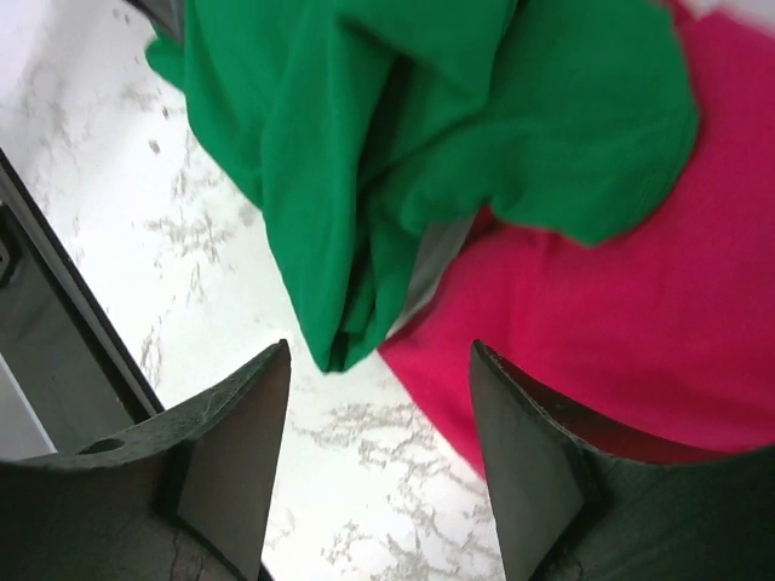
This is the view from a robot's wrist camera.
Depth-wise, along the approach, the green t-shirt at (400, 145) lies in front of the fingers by seven centimetres.
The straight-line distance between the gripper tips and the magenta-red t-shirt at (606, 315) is nine centimetres.
